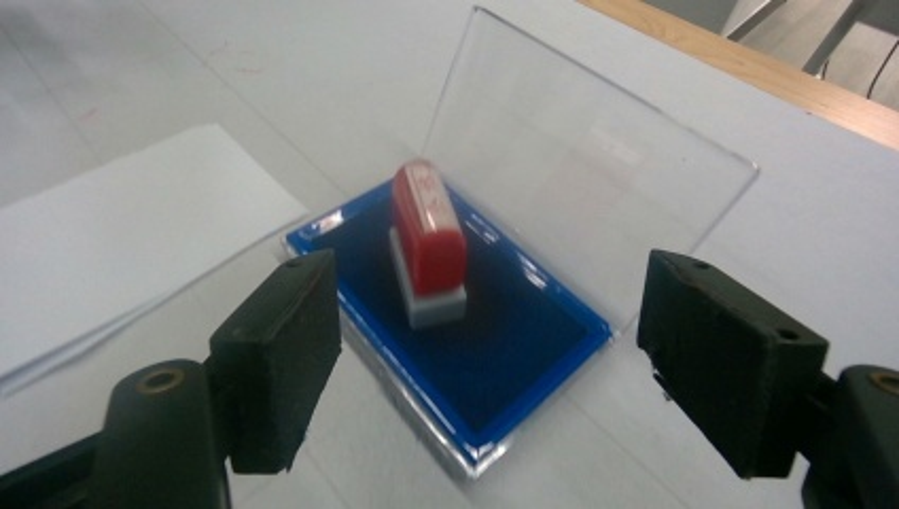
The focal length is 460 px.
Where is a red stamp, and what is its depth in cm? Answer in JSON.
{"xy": [425, 236], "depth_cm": 15.6}
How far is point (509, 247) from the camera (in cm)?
21.7
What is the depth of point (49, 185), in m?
0.25
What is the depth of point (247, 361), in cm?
6.8
